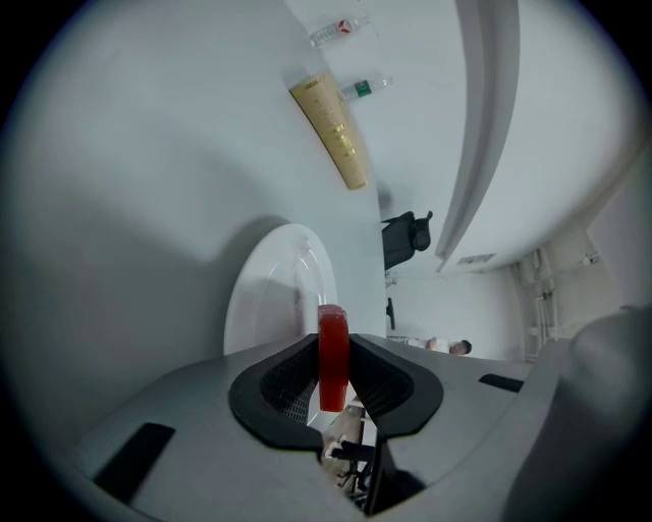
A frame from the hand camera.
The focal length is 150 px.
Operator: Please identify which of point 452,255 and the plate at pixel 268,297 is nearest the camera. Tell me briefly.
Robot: Pretty sure it's the plate at pixel 268,297.
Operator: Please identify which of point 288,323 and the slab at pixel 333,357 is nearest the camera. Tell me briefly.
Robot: Pretty sure it's the slab at pixel 333,357.
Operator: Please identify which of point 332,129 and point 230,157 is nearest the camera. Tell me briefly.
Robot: Pretty sure it's point 230,157.
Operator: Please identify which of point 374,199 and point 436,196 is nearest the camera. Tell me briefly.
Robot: Pretty sure it's point 374,199.
